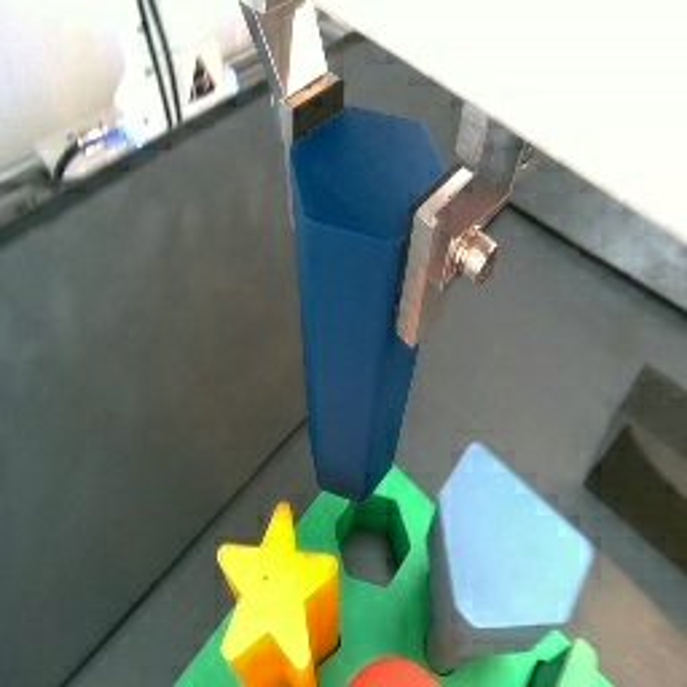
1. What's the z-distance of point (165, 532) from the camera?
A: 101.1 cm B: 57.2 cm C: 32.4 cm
C: 32.4 cm
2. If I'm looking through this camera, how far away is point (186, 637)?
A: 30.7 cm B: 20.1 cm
A: 30.7 cm
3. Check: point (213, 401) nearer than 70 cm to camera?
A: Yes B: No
A: Yes
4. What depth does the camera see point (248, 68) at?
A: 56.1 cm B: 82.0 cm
B: 82.0 cm
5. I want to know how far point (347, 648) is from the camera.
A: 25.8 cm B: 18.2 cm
A: 25.8 cm
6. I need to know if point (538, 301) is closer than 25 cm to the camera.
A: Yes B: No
B: No
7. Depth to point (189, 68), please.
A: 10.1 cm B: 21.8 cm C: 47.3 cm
C: 47.3 cm
